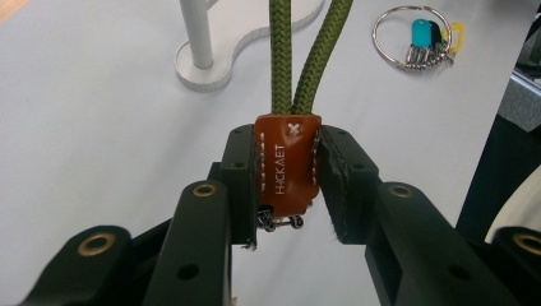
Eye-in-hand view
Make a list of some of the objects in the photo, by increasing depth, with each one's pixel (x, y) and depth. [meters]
white stand: [206, 65], 0.280 m
metal key ring: [383, 17], 0.346 m

